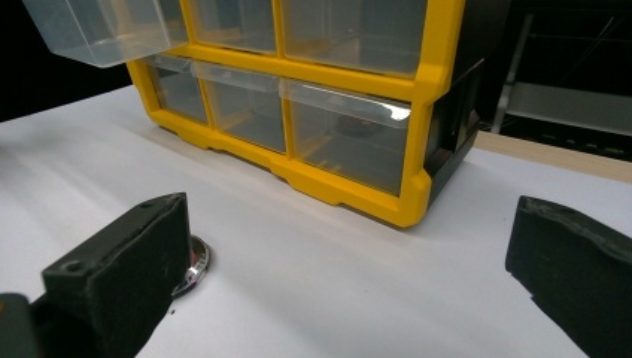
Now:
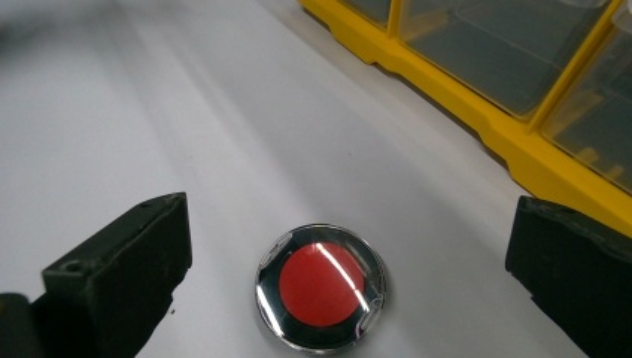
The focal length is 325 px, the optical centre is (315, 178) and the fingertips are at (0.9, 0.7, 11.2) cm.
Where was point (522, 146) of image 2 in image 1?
[288, 167]
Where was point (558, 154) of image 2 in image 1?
[307, 166]
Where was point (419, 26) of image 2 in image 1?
[232, 120]
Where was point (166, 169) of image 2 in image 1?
[46, 238]
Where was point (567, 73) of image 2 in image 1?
[285, 120]
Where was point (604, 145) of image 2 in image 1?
[330, 157]
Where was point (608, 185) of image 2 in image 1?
[334, 175]
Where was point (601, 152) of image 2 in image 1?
[329, 160]
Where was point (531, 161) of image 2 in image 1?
[296, 174]
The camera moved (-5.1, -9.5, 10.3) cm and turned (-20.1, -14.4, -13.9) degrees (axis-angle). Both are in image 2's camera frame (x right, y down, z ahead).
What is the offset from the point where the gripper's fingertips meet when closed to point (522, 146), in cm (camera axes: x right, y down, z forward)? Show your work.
In image 1: (288, 167)
Lens distortion: small
Without the rotation = (288, 167) rotated by (20.1, 14.4, 13.9) degrees = (390, 50)
Shift in x = 390 - 522 = -132 px
Pixels from centre = 390 - 315 = 75 px
Depth = (focal length · move right - pixels from centre · move ahead) / shift = (325 · (-5.1) - 75 · 10.3) / (-132) = (-1657.5 - 772.5) / (-132) = -2430 / (-132) = 18.4 cm
Right of the camera = (x - centre x) · depth / focal length = (522 - 315) · 18.4 / 325 = 11.7 cm
Down from the camera = (y - centre y) · depth / focal length = (146 - 178) · 18.4 / 325 = -1.8 cm
From the fingertips = (right, down, depth) - fingertips = (11.7, -1.8, 18.4) - (0.9, 0.7, 11.2) = (10.8, -2.5, 7.2) cm
If I closed now, would that point be between the fingertips? no
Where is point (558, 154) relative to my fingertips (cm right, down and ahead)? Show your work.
In image 1: (307, 166)
Lens distortion: small
Without the rotation = (307, 166) rotated by (20.1, 14.4, 13.9) degrees = (411, 53)
Shift in x = 411 - 558 = -147 px
Pixels from centre = 411 - 315 = 96 px
Depth = (focal length · move right - pixels from centre · move ahead) / shift = (325 · (-5.1) - 96 · 10.3) / (-147) = (-1657.5 - 988.8) / (-147) = -2646.3 / (-147) = 18.0 cm
Right of the camera ≈ 13.6 cm
Down from the camera ≈ -1.4 cm
From the fingertips = (right, down, depth) - fingertips = (13.6, -1.4, 18.0) - (0.9, 0.7, 11.2) = (12.7, -2.1, 6.8) cm
If I closed now, would that point be between the fingertips? no
